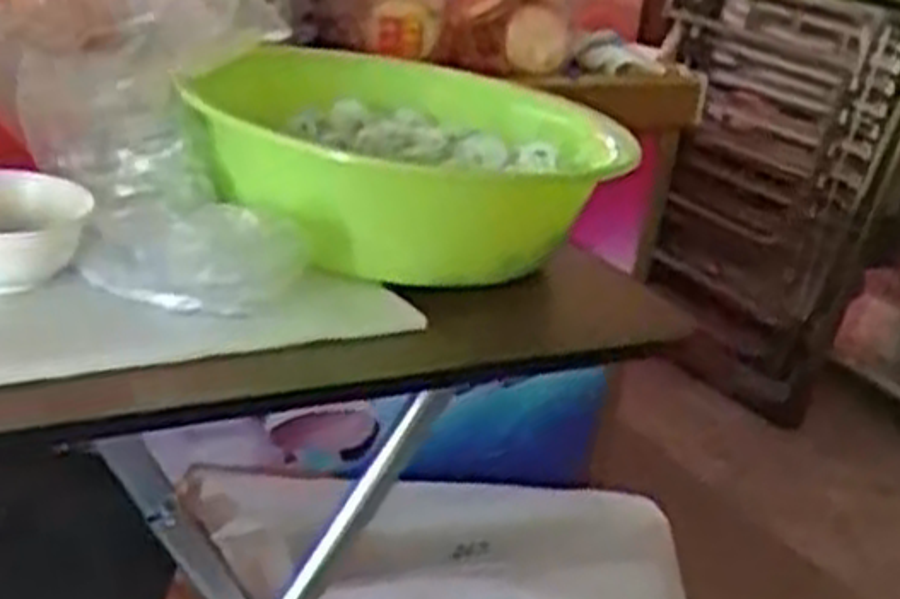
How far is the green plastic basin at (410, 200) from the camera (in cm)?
99.0
